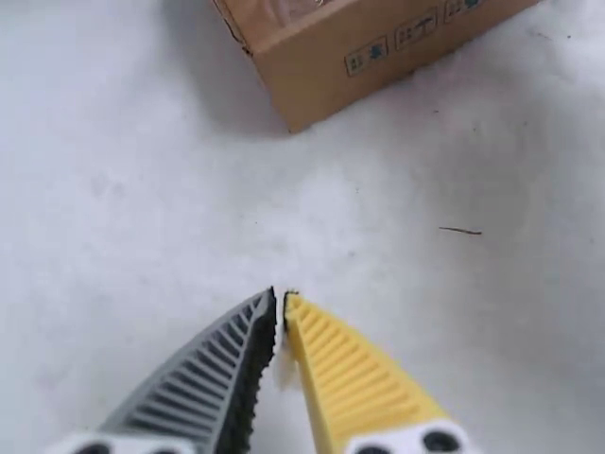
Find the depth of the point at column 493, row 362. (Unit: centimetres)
13.9 cm or so.
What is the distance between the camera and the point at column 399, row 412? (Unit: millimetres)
86 mm, roughly.
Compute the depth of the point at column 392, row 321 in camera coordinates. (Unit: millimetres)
About 152 mm.
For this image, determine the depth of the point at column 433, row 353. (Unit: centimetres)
Looks like 14.5 cm.
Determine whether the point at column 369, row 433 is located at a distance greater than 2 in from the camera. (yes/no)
yes
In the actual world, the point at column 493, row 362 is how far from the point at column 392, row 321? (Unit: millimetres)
Around 34 mm.
